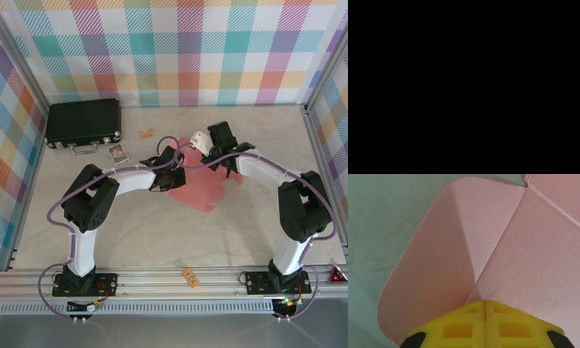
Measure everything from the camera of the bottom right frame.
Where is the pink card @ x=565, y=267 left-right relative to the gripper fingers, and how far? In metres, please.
Right: 0.044 m
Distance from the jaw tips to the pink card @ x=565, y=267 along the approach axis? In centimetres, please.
1.9 cm
